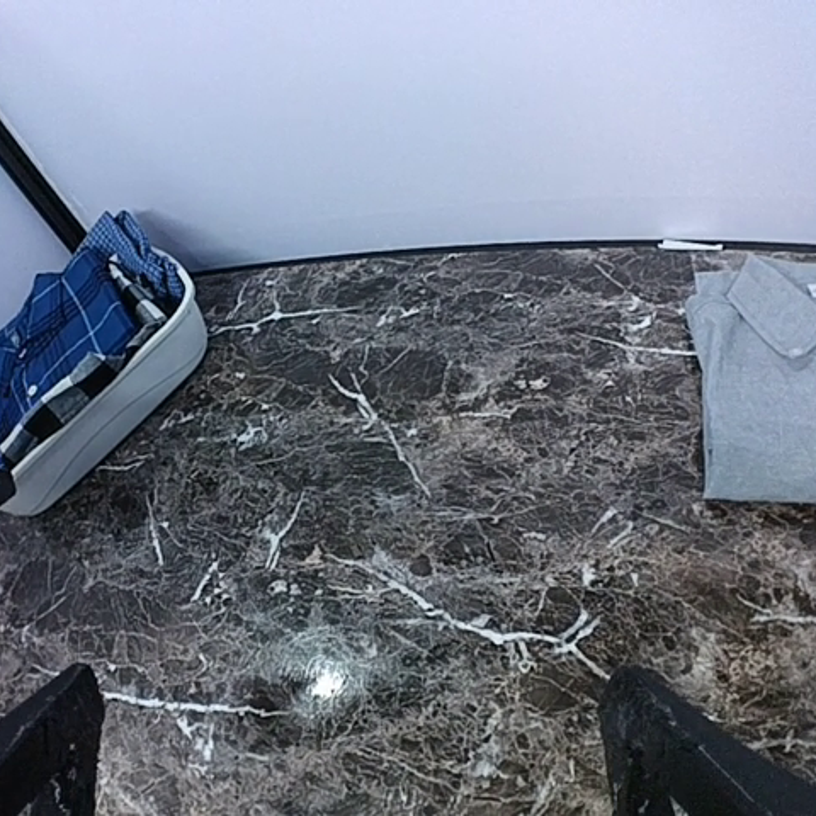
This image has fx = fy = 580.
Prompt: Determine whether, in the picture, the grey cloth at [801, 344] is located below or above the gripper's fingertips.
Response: above

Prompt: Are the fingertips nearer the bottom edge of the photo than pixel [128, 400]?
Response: yes

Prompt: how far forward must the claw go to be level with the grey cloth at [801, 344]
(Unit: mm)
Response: around 258 millimeters

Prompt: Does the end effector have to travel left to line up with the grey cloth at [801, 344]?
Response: no

